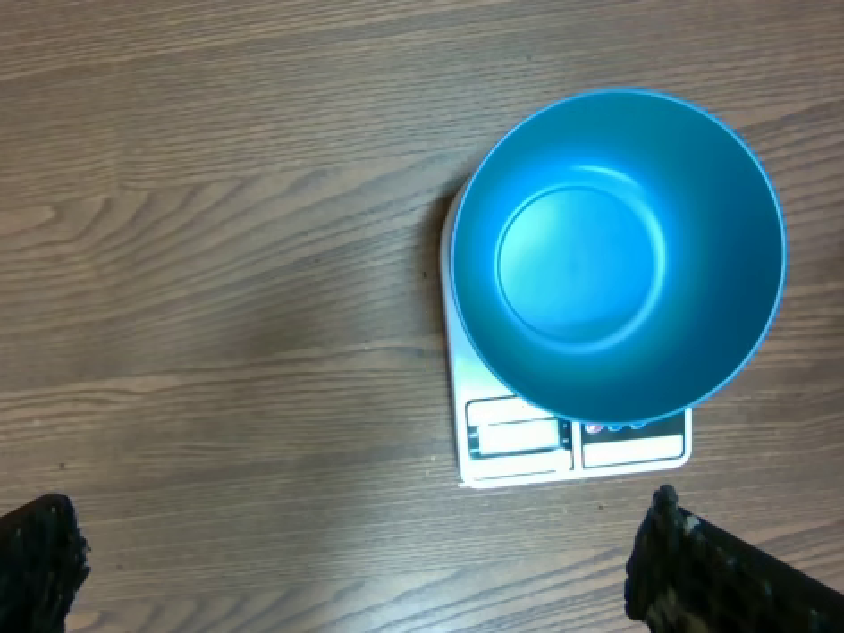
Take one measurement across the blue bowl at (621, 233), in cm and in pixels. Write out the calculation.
Physical span ~ 16.7 cm
Edges: (618, 90), (618, 422)
Span in the image = 422 - 90 = 332 px
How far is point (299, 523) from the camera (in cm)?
40.0
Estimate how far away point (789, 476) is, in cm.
39.6
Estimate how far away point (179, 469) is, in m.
0.398
